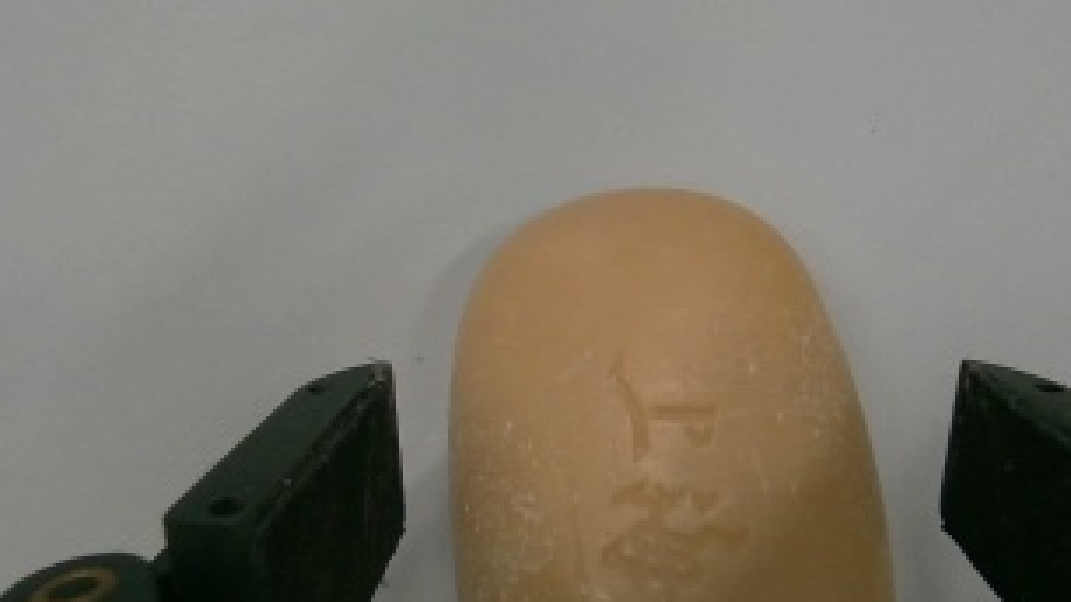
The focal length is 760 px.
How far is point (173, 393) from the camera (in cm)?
12.8
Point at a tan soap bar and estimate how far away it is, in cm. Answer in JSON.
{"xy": [673, 544], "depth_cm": 9.4}
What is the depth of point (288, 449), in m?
0.075
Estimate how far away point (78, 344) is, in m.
0.131
